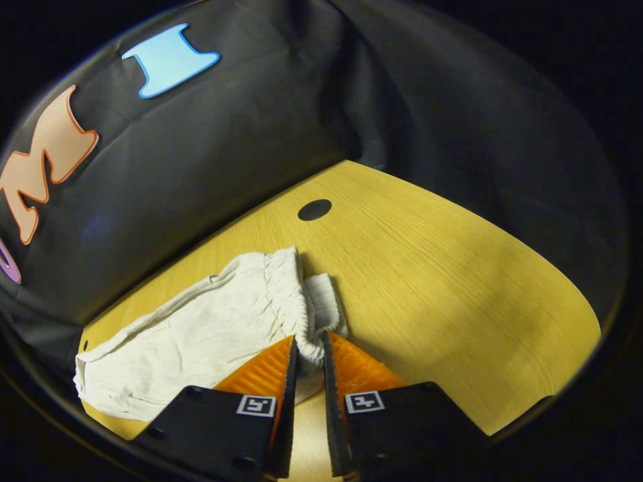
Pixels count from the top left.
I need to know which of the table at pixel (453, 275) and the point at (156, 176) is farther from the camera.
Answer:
The point at (156, 176) sits farther back.
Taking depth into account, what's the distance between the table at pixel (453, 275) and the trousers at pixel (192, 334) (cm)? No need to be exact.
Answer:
~26 cm
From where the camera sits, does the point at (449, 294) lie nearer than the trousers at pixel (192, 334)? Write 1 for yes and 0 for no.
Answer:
1
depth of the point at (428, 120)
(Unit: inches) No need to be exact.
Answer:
Depth: 14 in.
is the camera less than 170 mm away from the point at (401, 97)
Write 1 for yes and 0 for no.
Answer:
0
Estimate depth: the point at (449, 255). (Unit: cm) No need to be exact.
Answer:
Approximately 18 cm.
